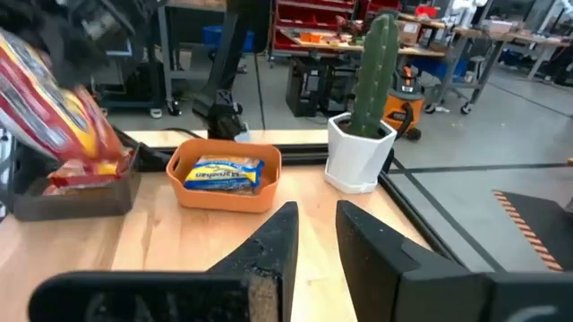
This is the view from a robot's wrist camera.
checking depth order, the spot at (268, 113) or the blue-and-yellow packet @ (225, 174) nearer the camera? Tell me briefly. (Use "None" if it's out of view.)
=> The blue-and-yellow packet @ (225, 174), it seems.
